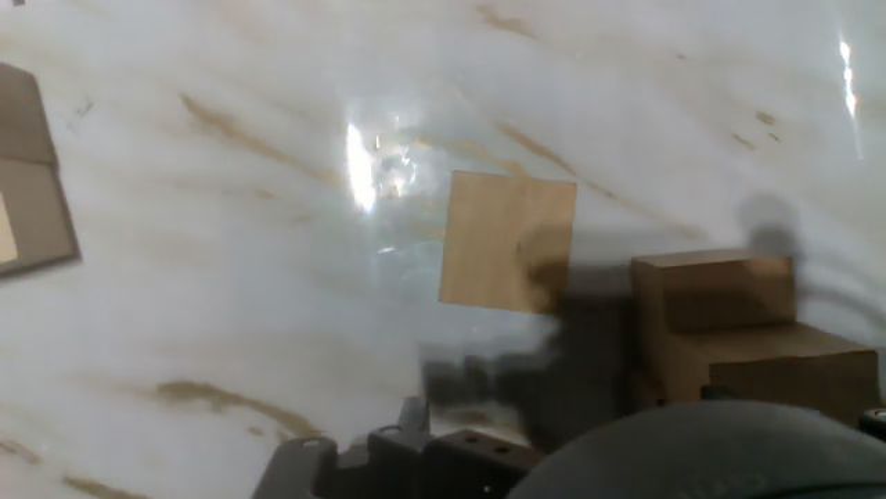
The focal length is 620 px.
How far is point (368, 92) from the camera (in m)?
0.339
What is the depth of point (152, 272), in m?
0.345
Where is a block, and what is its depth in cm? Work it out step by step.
Position in the image: (508, 222)
Endpoints: (501, 307), (514, 178)
Size in pixels = √((514 - 501)² + (307 - 178)²) = 130 px
Actual size ≈ 5.9 cm
Depth = focal length · actual size / size in pixels = 620 · 5.9 / 130 = 28.1 cm
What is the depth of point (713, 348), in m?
0.243
